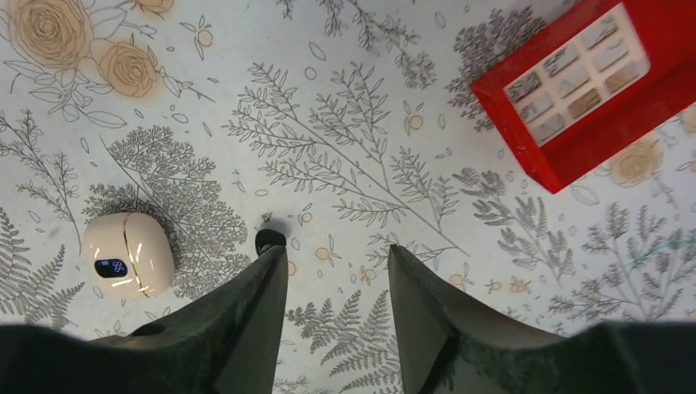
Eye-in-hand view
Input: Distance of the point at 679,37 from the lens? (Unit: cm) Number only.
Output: 19.8
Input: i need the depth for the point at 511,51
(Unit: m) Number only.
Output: 0.211
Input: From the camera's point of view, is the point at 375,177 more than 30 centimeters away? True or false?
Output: false
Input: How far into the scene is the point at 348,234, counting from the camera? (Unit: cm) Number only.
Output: 24.8
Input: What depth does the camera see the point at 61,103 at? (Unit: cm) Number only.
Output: 21.1
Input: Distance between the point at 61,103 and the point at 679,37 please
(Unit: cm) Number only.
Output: 31.4
